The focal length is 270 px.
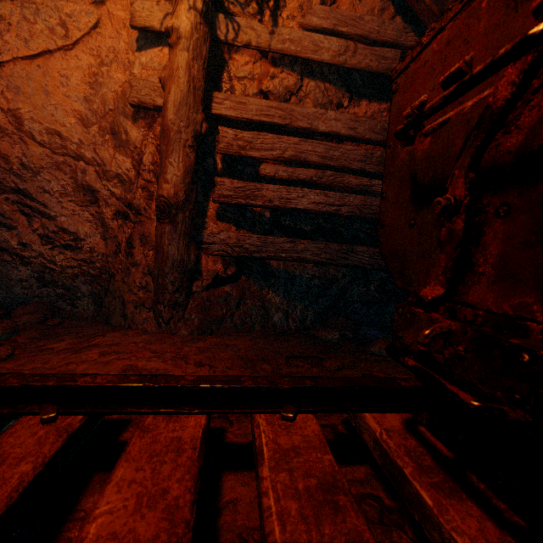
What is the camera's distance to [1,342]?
209cm

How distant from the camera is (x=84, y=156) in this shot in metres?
2.88

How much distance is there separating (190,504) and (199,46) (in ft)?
9.89

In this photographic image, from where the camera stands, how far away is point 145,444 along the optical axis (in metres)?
0.83

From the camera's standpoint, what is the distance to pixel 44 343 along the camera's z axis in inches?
84.3

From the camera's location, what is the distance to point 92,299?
3.00m

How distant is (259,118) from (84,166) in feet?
6.31

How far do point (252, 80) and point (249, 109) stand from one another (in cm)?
42

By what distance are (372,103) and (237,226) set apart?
6.95 feet

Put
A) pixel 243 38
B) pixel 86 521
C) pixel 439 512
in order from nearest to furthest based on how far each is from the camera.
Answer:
pixel 86 521 → pixel 439 512 → pixel 243 38

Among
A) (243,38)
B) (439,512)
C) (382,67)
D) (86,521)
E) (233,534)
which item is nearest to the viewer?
(86,521)

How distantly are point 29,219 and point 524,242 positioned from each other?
3.98 meters

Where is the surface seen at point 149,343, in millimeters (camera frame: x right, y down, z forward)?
(-954, 562, 2127)

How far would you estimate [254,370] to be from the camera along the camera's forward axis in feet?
6.66

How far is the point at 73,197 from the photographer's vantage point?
2926 millimetres

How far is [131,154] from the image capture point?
274 cm

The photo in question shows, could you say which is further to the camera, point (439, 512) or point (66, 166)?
point (66, 166)

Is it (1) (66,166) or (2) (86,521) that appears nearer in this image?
(2) (86,521)

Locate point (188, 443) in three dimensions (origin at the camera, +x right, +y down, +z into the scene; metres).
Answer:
(-0.26, 0.53, 0.84)

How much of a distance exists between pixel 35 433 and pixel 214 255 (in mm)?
2039

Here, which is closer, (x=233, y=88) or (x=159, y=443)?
(x=159, y=443)

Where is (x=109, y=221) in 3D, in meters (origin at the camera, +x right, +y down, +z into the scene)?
(-1.75, -0.55, 2.94)

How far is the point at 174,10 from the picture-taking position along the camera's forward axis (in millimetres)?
2236
